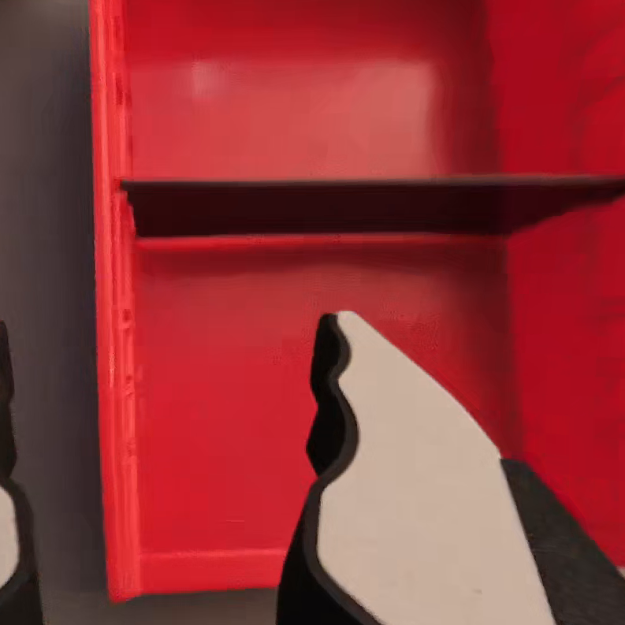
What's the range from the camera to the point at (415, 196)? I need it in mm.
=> approx. 268 millimeters
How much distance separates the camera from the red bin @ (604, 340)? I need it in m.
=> approx. 0.293 meters
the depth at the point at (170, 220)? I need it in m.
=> approx. 0.262 meters
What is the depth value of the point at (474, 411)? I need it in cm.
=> approx. 32.7 centimeters
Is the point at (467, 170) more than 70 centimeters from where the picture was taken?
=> no
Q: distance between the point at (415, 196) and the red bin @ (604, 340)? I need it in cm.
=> approx. 9.9 centimeters
